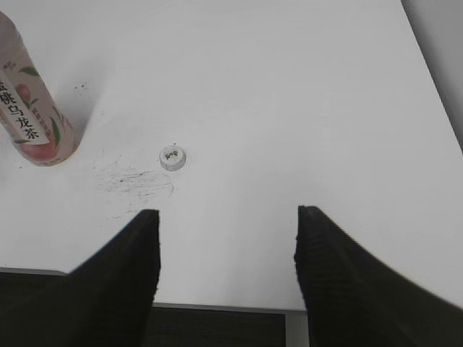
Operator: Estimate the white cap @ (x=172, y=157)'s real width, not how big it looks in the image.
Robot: Around 31 mm
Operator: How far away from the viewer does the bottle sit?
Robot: Around 389 mm
